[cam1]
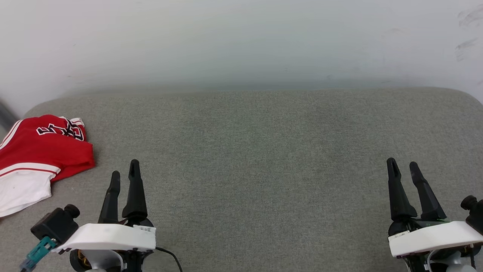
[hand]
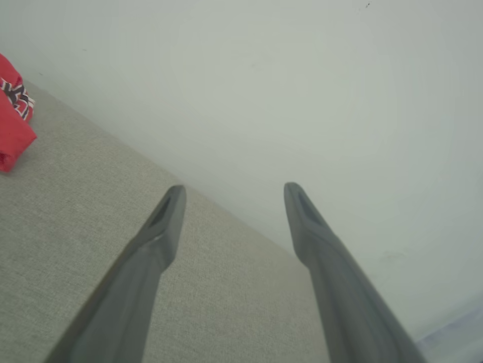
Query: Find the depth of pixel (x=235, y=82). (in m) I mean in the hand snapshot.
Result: It's 0.557m away.
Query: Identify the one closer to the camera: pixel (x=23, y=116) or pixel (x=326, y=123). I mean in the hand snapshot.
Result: It looks like pixel (x=23, y=116) is nearer.
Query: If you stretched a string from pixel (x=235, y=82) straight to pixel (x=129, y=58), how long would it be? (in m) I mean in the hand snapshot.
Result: About 0.237m.
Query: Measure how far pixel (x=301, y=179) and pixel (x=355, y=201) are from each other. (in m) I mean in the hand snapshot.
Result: Close to 0.182m.
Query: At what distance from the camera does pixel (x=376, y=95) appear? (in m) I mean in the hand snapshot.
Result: 0.573m, roughly.
